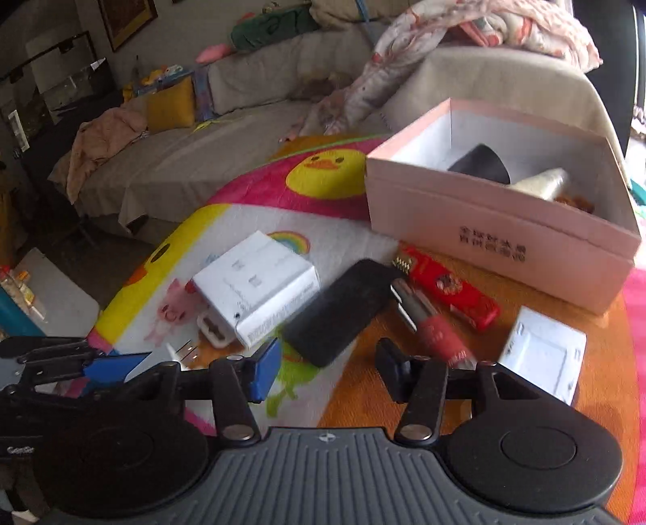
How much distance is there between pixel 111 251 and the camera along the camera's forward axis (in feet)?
4.514

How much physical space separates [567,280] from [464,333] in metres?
0.080

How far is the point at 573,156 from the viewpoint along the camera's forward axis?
22.1cm

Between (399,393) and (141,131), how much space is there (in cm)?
194.5

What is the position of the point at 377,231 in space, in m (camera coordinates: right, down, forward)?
(0.041, -0.033, 0.241)

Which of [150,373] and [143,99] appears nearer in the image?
[150,373]

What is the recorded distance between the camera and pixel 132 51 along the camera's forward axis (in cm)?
135.5

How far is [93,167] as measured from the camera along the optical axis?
126.4cm

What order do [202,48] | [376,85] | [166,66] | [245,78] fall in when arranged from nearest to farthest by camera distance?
1. [376,85]
2. [245,78]
3. [202,48]
4. [166,66]

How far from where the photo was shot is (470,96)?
325 mm

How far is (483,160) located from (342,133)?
0.340 m

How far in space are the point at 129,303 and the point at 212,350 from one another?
0.130 meters

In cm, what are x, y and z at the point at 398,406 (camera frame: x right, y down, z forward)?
(3.7, 7.0, 14.4)

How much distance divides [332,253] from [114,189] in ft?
4.030

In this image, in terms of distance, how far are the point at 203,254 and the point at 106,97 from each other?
7.997ft

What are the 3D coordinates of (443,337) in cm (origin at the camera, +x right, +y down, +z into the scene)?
(6.0, 3.3, 14.5)

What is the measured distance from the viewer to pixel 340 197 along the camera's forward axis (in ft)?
0.966

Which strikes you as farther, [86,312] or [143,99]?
[143,99]

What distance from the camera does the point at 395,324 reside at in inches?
7.11

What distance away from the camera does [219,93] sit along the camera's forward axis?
1.161 m

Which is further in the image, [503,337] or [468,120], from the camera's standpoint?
[468,120]

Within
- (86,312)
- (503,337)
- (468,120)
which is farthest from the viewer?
(86,312)

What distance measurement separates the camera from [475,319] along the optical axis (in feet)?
0.521
